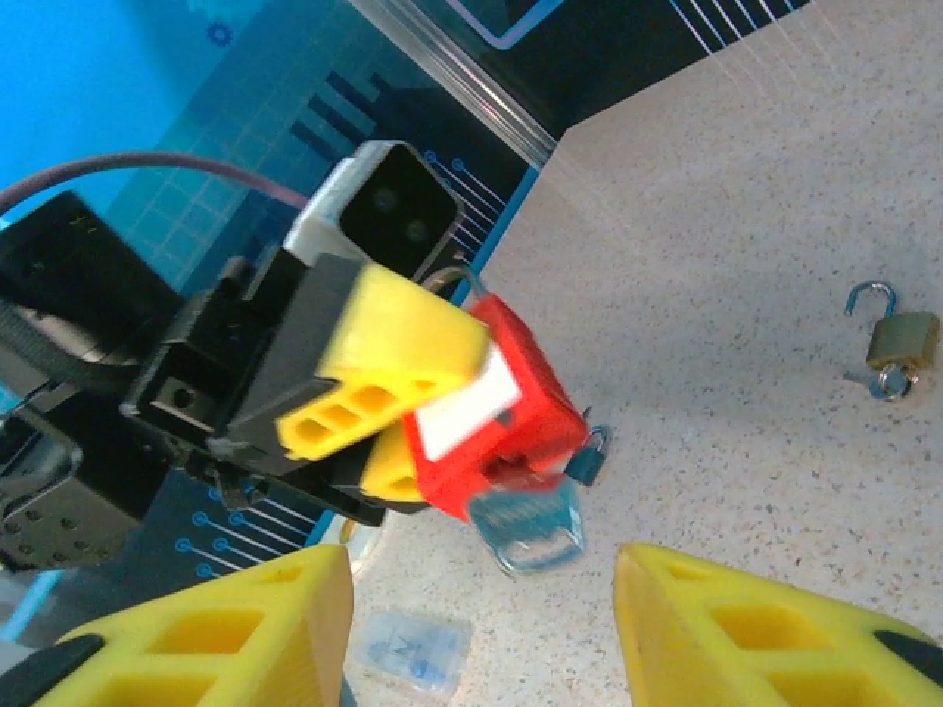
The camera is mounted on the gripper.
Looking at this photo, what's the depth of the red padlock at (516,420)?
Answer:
12.4 centimeters
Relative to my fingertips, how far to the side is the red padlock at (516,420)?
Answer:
0.8 centimeters right
